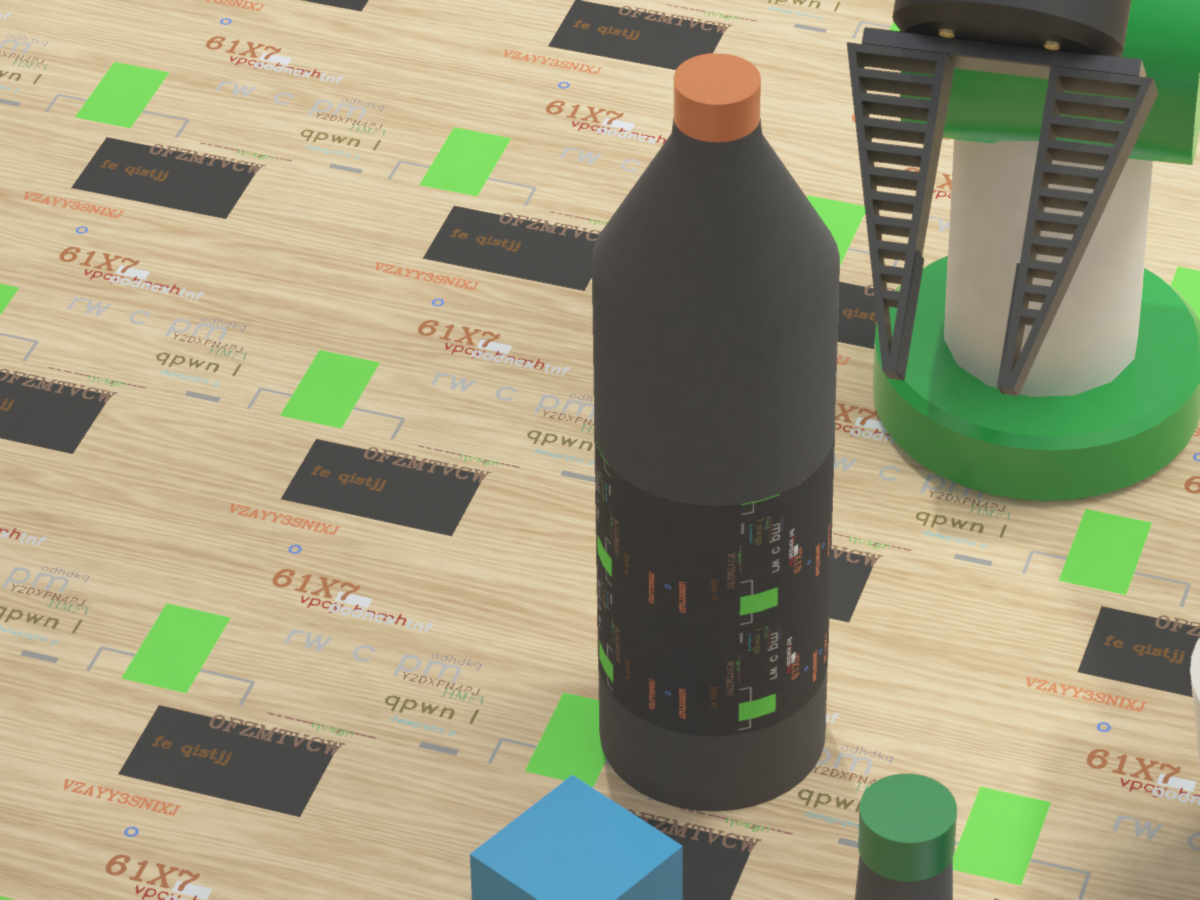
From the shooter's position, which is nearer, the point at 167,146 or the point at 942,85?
the point at 942,85

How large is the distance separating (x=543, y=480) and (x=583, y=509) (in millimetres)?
25

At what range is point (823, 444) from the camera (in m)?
1.580

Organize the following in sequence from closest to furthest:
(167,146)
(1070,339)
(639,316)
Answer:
1. (639,316)
2. (1070,339)
3. (167,146)

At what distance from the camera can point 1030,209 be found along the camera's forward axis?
138.8 cm

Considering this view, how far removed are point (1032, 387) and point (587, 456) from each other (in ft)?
0.614

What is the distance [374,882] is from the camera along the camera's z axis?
1643 millimetres

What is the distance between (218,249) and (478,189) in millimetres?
121

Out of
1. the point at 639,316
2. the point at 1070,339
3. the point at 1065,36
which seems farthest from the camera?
the point at 1070,339

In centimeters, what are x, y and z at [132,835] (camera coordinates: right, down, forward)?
(-17.7, 14.6, 166.3)

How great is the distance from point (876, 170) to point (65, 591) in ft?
1.635

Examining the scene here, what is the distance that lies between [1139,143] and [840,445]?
0.682ft

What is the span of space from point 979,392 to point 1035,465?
0.132 feet

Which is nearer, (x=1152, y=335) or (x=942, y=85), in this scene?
(x=942, y=85)

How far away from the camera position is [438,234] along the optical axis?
194.3 cm

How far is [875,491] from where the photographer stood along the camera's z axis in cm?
180.8

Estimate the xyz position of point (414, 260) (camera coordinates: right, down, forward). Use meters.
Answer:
(-0.082, -0.083, 1.929)

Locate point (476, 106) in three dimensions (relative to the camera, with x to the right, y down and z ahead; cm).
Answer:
(-5.7, -15.8, 201.5)

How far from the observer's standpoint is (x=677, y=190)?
4.957ft

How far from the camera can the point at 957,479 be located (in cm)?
180.4

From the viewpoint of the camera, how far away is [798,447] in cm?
156.5

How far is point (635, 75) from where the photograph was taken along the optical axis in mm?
2032

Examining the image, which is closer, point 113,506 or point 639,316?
point 639,316
